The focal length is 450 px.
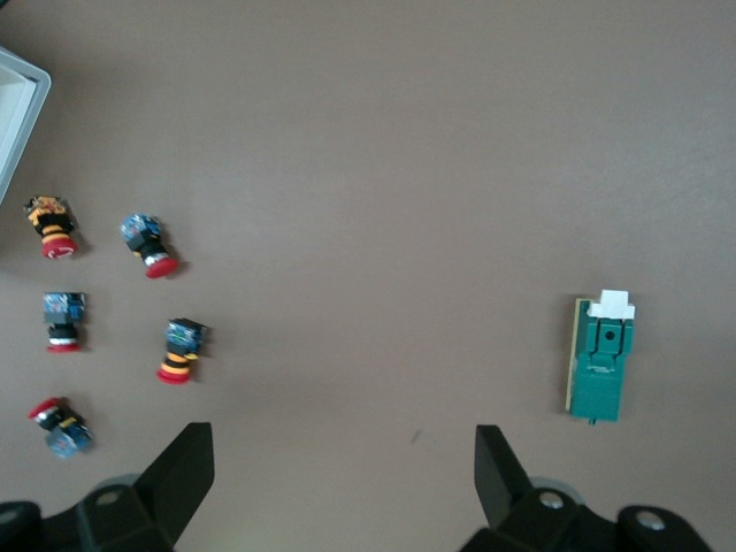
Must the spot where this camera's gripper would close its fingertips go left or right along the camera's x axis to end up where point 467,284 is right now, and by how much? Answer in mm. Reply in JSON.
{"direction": "right", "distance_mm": 116}

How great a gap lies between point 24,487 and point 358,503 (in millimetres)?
480

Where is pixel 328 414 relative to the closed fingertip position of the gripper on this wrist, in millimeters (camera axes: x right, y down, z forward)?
(-41, 96, 365)

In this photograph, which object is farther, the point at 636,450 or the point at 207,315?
the point at 207,315

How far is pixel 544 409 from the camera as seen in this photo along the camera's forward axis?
482 mm

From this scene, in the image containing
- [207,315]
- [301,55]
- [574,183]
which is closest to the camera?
[574,183]

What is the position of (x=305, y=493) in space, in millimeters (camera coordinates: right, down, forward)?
(-81, 260, 541)

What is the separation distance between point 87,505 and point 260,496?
0.504 m

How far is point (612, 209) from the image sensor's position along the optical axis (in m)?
0.458

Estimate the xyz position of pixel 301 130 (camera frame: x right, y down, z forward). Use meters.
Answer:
(-0.081, -0.174, 0.514)

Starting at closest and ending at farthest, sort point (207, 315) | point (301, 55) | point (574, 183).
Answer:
point (574, 183), point (301, 55), point (207, 315)

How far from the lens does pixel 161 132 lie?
0.548 m

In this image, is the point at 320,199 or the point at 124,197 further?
the point at 124,197

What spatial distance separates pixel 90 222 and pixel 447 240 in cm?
45.9

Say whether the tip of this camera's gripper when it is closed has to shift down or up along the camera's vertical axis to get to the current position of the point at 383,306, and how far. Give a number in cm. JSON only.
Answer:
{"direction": "up", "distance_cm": 3.3}

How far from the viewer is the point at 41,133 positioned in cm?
58.2

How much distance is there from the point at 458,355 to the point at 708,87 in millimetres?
366

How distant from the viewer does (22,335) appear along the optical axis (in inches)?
23.89

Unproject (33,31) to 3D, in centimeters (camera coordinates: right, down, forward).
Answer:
(-43.7, -32.3, 57.4)

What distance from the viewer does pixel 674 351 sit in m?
0.456

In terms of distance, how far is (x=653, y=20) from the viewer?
44.0 cm

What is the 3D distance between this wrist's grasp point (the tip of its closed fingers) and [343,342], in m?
0.357

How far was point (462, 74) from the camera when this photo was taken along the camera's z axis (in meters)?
0.477

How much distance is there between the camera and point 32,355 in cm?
60.6

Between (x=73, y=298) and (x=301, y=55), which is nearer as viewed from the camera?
(x=301, y=55)

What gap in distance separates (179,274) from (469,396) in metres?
0.379

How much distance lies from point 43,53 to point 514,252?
0.644 meters
